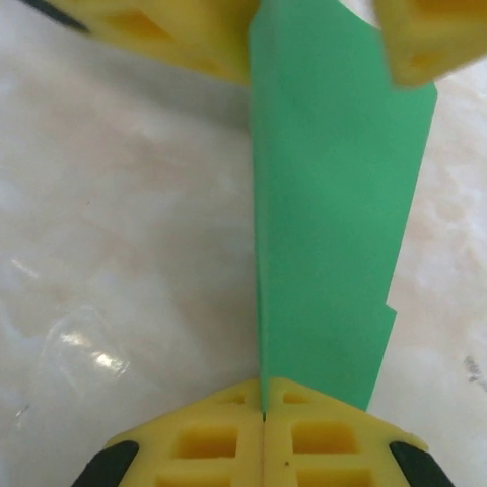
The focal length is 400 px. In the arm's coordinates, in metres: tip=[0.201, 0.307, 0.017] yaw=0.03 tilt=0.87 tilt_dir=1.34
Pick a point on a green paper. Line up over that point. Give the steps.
Green paper: at (339, 136)
Spot straight below the gripper: (252, 399)
Offset right in the picture ≈ 0.031 m
Offset up in the picture ≈ 0.088 m
Picture right, in the arm's axes = (cos(yaw), sin(yaw)) = (cos(0.03), sin(0.03)) = (1.000, 0.030)
Picture up, in the arm's axes = (-sin(yaw), cos(yaw)) = (-0.030, 1.000)
Move = offset right × picture right + offset up × picture up = 0.031 × (1.000, 0.030) + 0.088 × (-0.030, 1.000) = (0.028, 0.089) m
Goal = tip + move = (0.201, 0.307) + (0.028, 0.089) = (0.229, 0.396) m
Distance to move = √(0.028² + 0.089²) = 0.093 m
Lined up before moving (within 0.02 m)? 0.093 ≥ 0.02, so no
